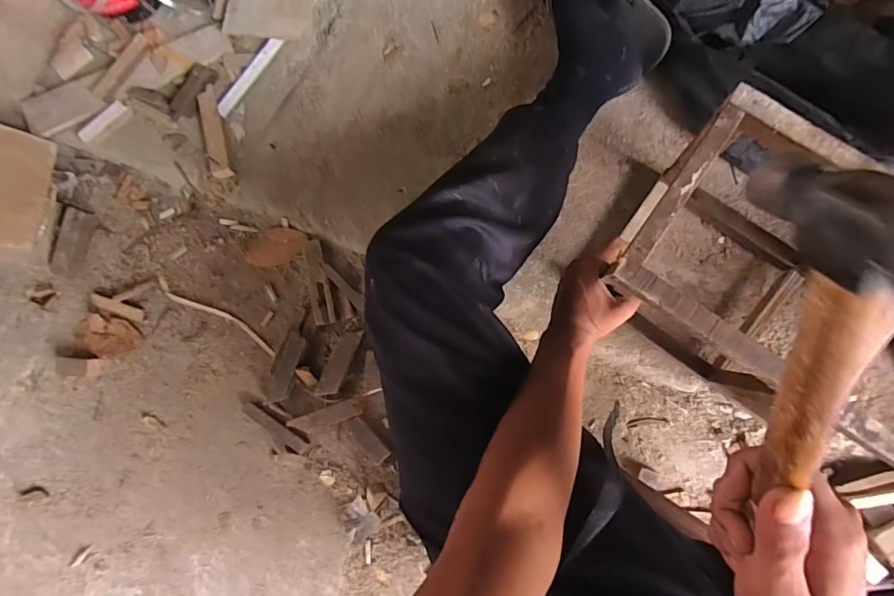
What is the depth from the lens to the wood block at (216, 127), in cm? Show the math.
Edge pixels: (207, 87), (226, 180)
Actual size across the line of sight ≈ 14.7 cm
Apparent size = √((226 − 207)² + (180 − 87)²) = 95 px
Focal length ≈ 450 px
Depth = focal length × actual size / apparent size = 450 × 14.7 / 95 = 69.6 cm
